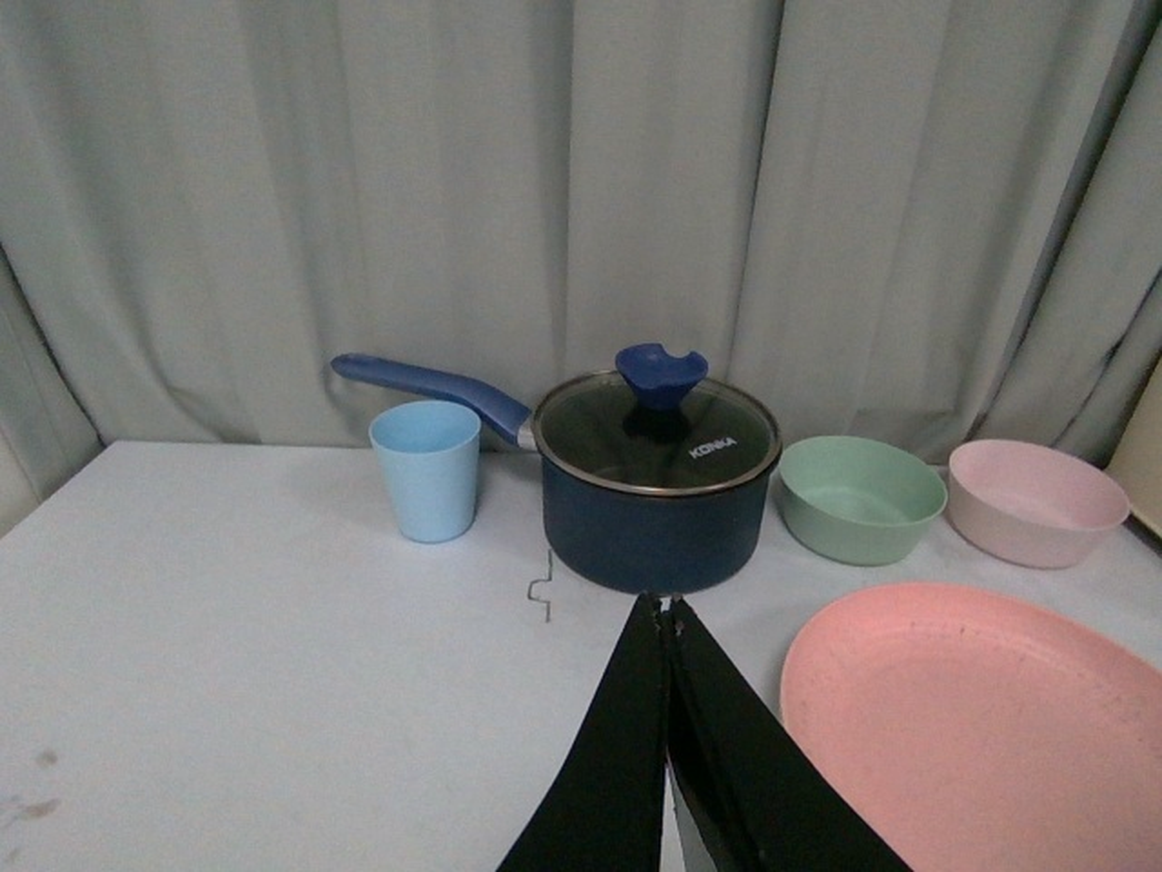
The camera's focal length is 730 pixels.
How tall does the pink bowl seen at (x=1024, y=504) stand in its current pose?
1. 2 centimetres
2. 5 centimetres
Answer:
2.
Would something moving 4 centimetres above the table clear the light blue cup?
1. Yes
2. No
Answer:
2.
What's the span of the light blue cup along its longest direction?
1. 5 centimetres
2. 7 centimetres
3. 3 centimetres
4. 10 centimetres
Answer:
4.
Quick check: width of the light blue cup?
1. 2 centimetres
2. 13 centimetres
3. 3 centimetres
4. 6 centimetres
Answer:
4.
